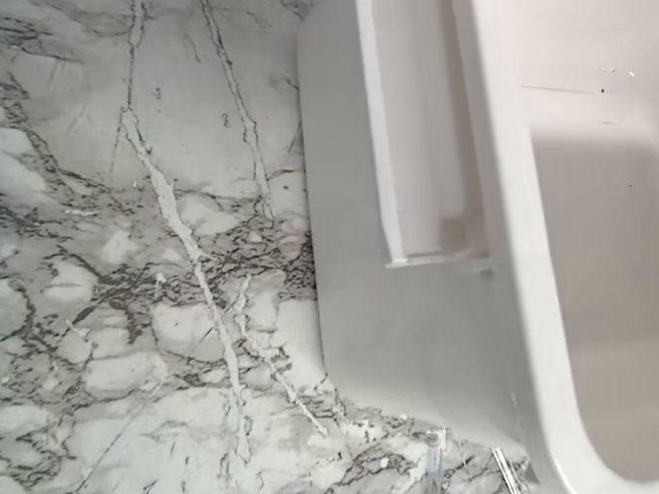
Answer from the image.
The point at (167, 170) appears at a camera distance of 30.6 centimetres.
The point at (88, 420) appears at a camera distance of 27.8 centimetres.
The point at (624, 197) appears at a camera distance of 44.2 centimetres.
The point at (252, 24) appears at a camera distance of 33.6 centimetres.
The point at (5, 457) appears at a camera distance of 26.4 centimetres.
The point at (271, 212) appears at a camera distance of 32.7 centimetres.
